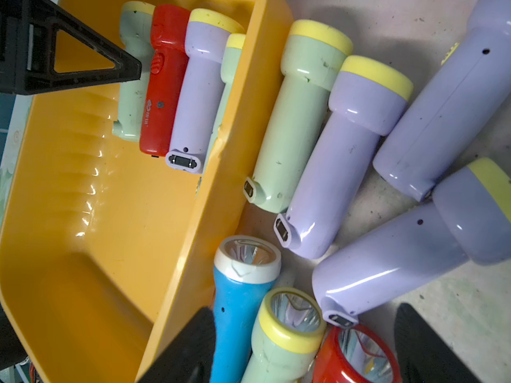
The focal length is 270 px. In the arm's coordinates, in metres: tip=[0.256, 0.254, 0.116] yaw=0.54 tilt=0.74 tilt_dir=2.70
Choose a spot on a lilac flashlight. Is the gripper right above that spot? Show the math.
Lilac flashlight: at (373, 90)
Spot straight below the gripper: (354, 270)
Gap right in the picture ~ 0.016 m
Gap up in the picture ~ 0.095 m
Picture right, in the arm's axes = (cos(yaw), sin(yaw)) = (cos(0.54), sin(0.54)) = (0.858, 0.514)
Picture up, in the arm's axes = (-sin(yaw), cos(yaw)) = (-0.514, 0.858)
Move = gap right * picture right + gap up * picture up = 0.016 * (0.858, 0.514) + 0.095 * (-0.514, 0.858) = (-0.035, 0.090) m
Goal = tip + move = (0.256, 0.254) + (-0.035, 0.090) = (0.221, 0.344) m
Length of the move = sqrt((-0.035)**2 + 0.090**2) = 0.097 m
Lined up (within 0.02 m)? 0.097 >= 0.02, so no
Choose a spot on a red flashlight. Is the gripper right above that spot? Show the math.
Red flashlight: at (170, 15)
Spot straight below the gripper: (354, 270)
Gap right in the picture ~ -0.143 m
Gap up in the picture ~ 0.176 m
Picture right, in the arm's axes = (cos(yaw), sin(yaw)) = (cos(0.54), sin(0.54)) = (0.858, 0.514)
Picture up, in the arm's axes = (-sin(yaw), cos(yaw)) = (-0.514, 0.858)
Move = gap right * picture right + gap up * picture up = -0.143 * (0.858, 0.514) + 0.176 * (-0.514, 0.858) = (-0.213, 0.078) m
Goal = tip + move = (0.256, 0.254) + (-0.213, 0.078) = (0.043, 0.332) m
Length of the move = sqrt((-0.213)**2 + 0.078**2) = 0.227 m
Lined up (within 0.02 m)? 0.227 >= 0.02, so no
